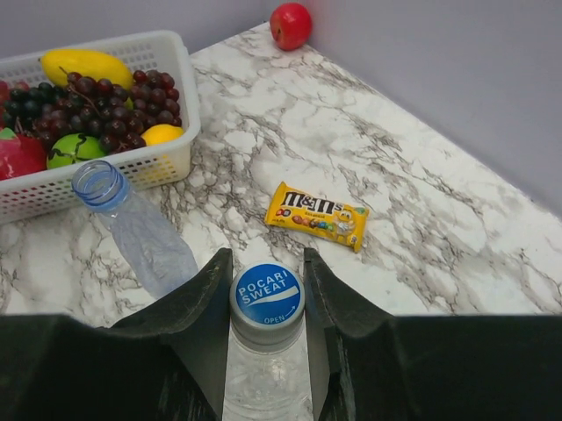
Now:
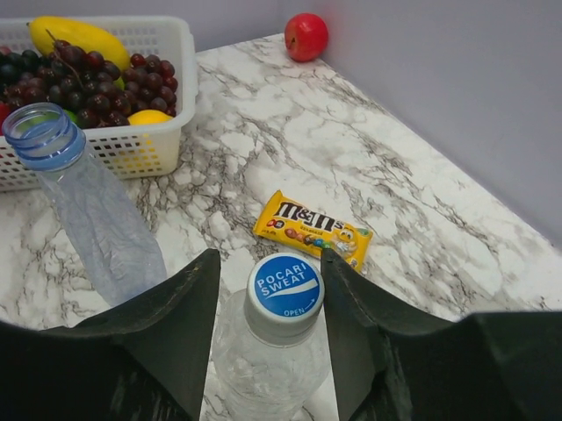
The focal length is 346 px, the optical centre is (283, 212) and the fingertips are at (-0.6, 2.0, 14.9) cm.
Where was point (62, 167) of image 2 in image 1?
[116, 206]
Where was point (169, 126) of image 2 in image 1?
[181, 142]
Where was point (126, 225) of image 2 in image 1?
[164, 237]
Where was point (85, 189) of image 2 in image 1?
[133, 219]
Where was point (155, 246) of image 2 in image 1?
[187, 248]
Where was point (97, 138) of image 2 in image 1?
[121, 161]
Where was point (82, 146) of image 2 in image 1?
[128, 188]
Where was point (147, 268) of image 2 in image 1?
[182, 266]
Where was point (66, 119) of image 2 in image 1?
[115, 172]
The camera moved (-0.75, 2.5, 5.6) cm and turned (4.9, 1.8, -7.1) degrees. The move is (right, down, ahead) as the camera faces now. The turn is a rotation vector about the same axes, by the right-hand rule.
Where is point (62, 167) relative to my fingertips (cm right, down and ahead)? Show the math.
In image 1: (116, 206)
Lens distortion: small
Corrected for the turn = (116, 206) rotated by (-4.9, -1.8, 7.1) degrees = (103, 214)
Shift in y = 214 - 167 = 47 px
Pixels from centre = 214 - 212 = 2 px
Depth = (focal length * move down - pixels from centre * move ahead) / shift = (346 * 2.5 - 2 * 5.6) / 47 = (865 - 11.2) / 47 = 853.8 / 47 = 18.2 cm
Right of the camera ~ -11.8 cm
Down from the camera ~ -2.4 cm
From the fingertips = (right, down, depth) - fingertips = (-11.8, -2.4, 18.2) - (-0.6, 2.0, 14.9) = (-11.2, -4.4, 3.3) cm
Is that point where the fingertips would close? no
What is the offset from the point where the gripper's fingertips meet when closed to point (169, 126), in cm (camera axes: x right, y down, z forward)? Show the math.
In image 1: (181, 142)
Lens distortion: small
Corrected for the turn = (181, 142) rotated by (-4.9, -1.8, 7.1) degrees = (178, 159)
Shift in y = 159 - 126 = 33 px
Pixels from centre = 159 - 212 = -53 px
Depth = (focal length * move down - pixels from centre * move ahead) / shift = (346 * 2.5 - (-53) * 5.6) / 33 = (865 - (-296.8)) / 33 = 1161.8 / 33 = 35.2 cm
Right of the camera = (x - centre x) * depth / focal length = (169 - 283) * 35.2 / 346 = -11.6 cm
Down from the camera = (y - centre y) * depth / focal length = (126 - 212) * 35.2 / 346 = -8.7 cm
From the fingertips = (right, down, depth) - fingertips = (-11.6, -8.7, 35.2) - (-0.6, 2.0, 14.9) = (-11.0, -10.7, 20.3) cm
Is that point where the fingertips would close? no
